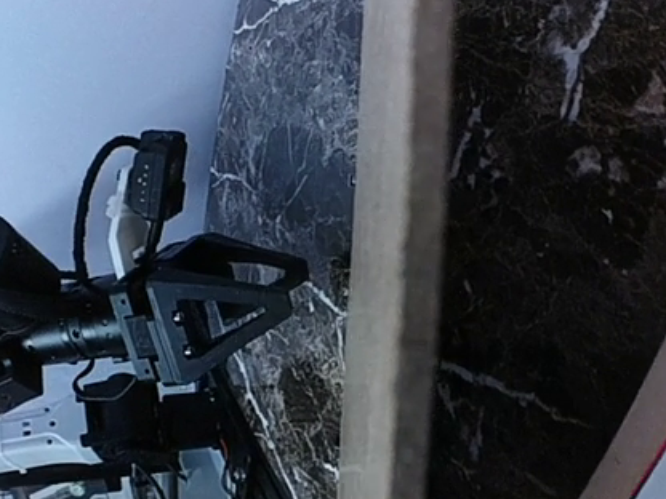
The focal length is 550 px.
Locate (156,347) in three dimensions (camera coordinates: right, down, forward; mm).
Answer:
(-102, 55, 302)

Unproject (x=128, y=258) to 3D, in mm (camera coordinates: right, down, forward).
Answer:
(-121, 4, 312)

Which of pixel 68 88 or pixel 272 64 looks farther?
pixel 68 88

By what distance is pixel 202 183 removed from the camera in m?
0.67

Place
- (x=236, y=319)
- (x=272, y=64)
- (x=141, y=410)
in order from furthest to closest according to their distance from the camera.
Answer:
(x=141, y=410) > (x=272, y=64) > (x=236, y=319)

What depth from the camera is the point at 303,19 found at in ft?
1.34

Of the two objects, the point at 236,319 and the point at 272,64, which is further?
the point at 272,64

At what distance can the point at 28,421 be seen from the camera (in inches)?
18.60

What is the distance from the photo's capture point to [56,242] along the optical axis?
624mm

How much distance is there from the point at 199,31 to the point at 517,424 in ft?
1.85

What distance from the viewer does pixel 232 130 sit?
0.56 m

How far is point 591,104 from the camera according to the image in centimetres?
18.2

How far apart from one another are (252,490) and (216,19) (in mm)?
522

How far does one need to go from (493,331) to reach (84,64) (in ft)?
1.79

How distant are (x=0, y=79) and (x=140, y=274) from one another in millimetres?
399

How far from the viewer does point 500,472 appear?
0.22 metres

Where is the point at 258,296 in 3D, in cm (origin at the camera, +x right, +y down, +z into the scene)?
(-4.1, 2.6, 30.2)

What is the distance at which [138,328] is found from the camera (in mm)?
302

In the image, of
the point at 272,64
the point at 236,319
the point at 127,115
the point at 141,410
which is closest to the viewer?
the point at 236,319

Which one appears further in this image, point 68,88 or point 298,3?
point 68,88

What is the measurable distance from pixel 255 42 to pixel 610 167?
1.353 feet

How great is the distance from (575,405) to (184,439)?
0.45 metres

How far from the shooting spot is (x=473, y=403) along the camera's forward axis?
0.24 meters
